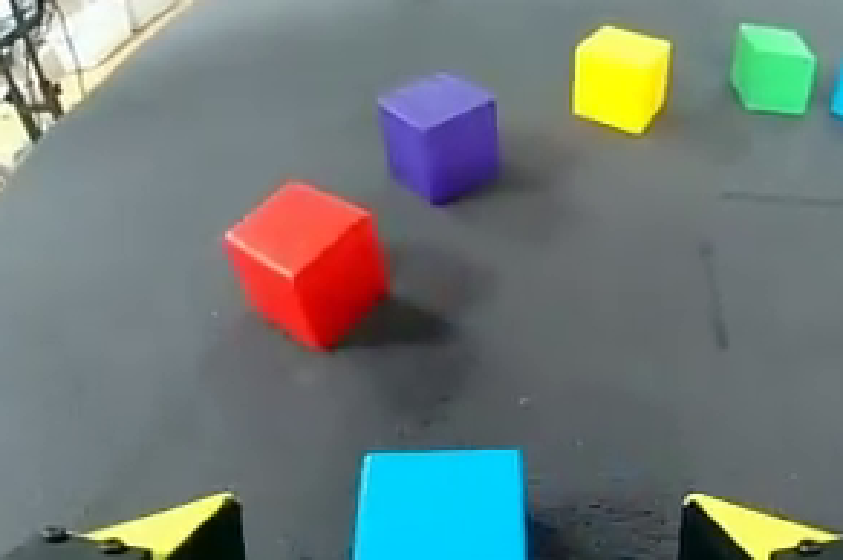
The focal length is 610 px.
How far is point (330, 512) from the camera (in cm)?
13.1
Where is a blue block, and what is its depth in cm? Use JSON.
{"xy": [443, 515], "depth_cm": 9.4}
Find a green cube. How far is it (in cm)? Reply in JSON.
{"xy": [775, 67], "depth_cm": 22.8}
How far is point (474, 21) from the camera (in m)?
0.318
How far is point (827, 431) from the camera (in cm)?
13.7
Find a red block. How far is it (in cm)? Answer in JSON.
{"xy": [307, 252], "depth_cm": 14.8}
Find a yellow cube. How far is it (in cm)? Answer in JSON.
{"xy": [622, 67], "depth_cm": 21.6}
